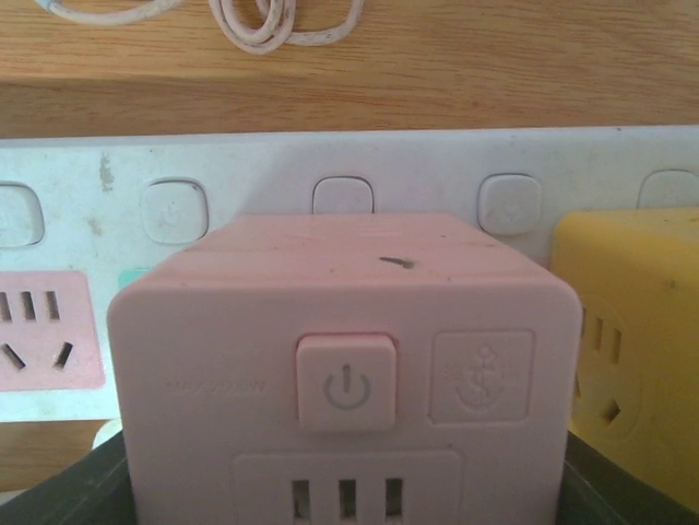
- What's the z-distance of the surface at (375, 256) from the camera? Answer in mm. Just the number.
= 70
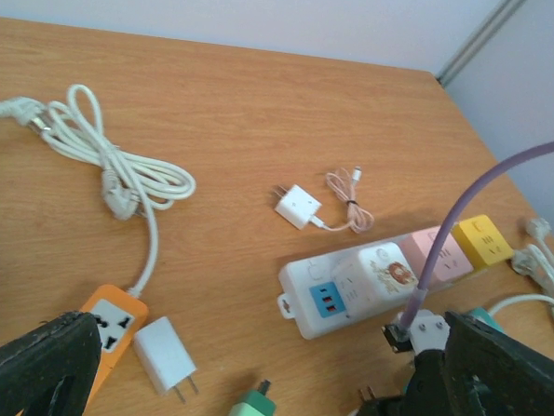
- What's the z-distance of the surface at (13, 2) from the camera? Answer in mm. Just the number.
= 467
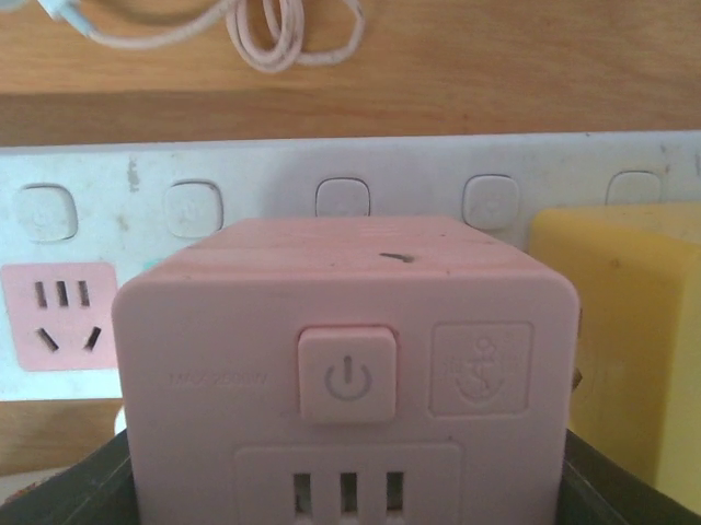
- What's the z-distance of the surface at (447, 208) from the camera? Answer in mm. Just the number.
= 126
